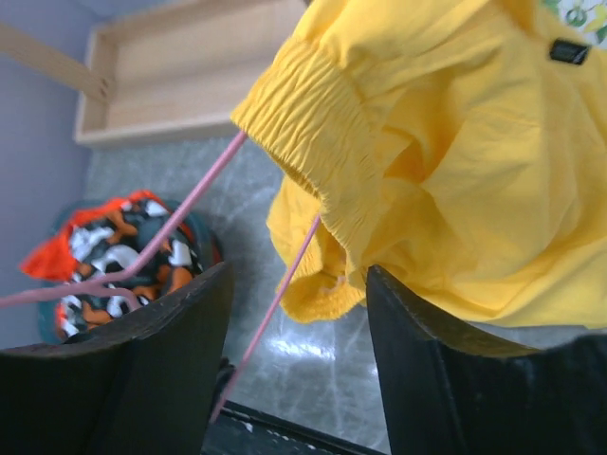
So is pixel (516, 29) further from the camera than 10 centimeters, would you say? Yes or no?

Yes.

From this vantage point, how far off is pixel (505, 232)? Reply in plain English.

28 centimeters.

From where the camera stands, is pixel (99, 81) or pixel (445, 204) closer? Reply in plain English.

The closer one is pixel (445, 204).

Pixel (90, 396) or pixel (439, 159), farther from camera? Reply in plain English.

Farther: pixel (439, 159)

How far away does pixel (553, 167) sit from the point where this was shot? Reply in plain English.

The depth is 24 centimeters.

